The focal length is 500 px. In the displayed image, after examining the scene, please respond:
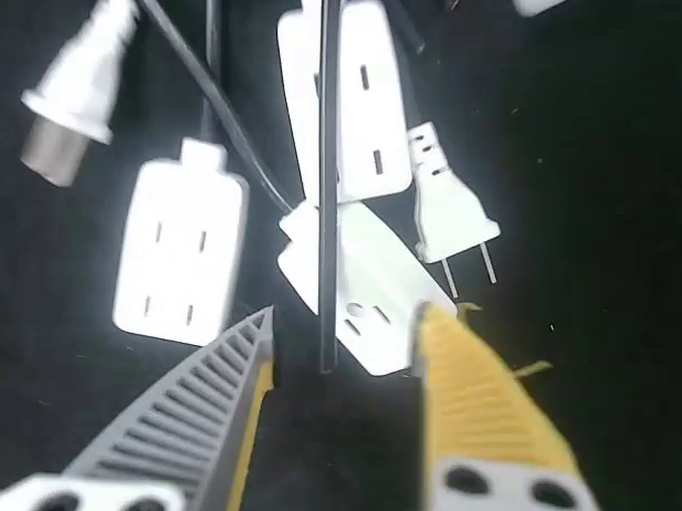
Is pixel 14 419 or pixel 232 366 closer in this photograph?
pixel 232 366

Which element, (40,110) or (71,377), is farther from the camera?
(71,377)

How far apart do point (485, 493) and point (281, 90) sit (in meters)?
0.11

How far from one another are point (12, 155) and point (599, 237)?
17.5 cm

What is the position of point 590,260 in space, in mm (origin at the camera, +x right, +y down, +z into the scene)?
(78, 2, 159)

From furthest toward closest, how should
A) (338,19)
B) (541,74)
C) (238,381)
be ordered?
1. (541,74)
2. (338,19)
3. (238,381)

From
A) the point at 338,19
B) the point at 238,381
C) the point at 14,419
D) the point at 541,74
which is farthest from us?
the point at 14,419

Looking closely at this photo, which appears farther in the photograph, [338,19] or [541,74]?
[541,74]

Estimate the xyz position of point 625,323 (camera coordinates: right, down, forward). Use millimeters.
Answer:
(92, 22, 166)

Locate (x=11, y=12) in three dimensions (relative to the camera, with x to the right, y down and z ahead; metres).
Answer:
(-0.087, -0.064, 0.130)

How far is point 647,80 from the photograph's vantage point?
0.14m

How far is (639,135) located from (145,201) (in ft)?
0.46

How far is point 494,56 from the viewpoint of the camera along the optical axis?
14.1 cm

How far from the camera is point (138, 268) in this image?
13.2 centimetres

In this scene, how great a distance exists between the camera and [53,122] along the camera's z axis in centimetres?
12.9

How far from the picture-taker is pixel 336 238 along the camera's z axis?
13.3 cm

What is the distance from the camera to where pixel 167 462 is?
0.08m

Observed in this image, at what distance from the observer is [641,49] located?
143 mm

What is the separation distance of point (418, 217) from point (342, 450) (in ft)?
0.28

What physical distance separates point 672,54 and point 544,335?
0.09 m

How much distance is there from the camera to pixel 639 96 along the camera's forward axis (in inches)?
5.76

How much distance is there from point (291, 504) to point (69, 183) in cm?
13.0

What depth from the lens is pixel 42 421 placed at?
16.4 centimetres
